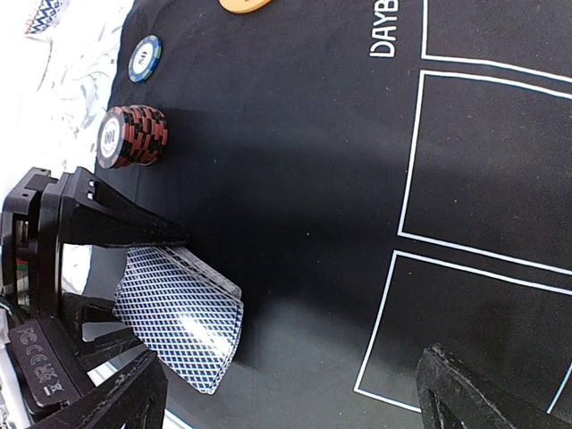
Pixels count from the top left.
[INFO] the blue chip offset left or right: left by 0.111 metres
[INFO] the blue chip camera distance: 0.198 metres
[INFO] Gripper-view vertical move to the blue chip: up
